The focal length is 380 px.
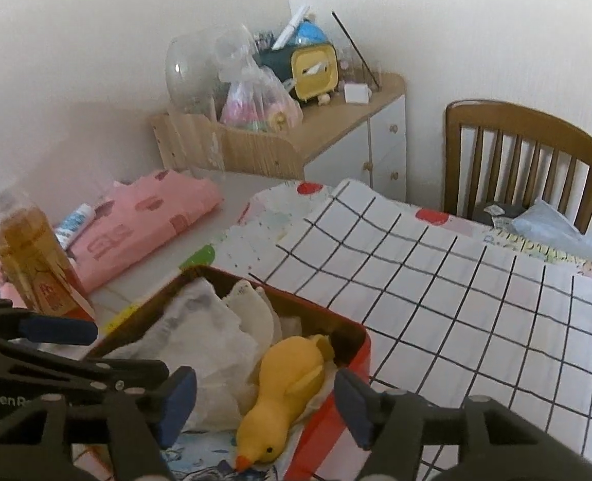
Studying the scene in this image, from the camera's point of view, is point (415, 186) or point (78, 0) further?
point (415, 186)

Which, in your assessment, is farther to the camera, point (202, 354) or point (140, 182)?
point (140, 182)

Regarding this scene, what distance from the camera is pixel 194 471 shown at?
0.179 meters

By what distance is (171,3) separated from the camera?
71.5cm

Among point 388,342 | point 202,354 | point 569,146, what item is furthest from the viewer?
point 569,146

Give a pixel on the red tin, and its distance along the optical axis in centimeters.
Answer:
(350, 342), 27.5 centimeters

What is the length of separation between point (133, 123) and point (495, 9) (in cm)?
93.2

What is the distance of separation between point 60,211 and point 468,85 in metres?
1.042

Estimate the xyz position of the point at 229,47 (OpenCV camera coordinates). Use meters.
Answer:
(-0.102, -0.318, 0.562)

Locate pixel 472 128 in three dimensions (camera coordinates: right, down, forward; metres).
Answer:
(0.482, -0.316, 0.942)

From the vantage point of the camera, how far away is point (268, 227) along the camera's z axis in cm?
49.6

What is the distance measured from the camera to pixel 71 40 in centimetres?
55.6

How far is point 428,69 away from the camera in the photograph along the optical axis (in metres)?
0.970

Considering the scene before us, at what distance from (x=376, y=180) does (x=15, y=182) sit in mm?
798

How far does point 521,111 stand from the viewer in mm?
809

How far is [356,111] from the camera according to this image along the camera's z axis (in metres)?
0.838

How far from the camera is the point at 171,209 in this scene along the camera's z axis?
535mm

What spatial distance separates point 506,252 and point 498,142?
0.655m
